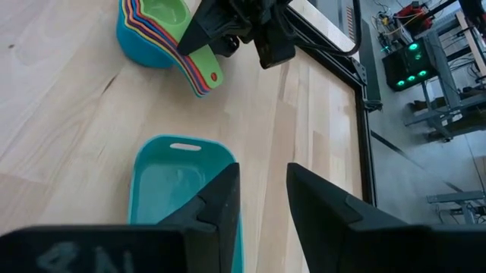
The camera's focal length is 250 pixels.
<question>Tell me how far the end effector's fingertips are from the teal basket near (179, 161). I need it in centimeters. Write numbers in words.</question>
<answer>twenty centimetres</answer>
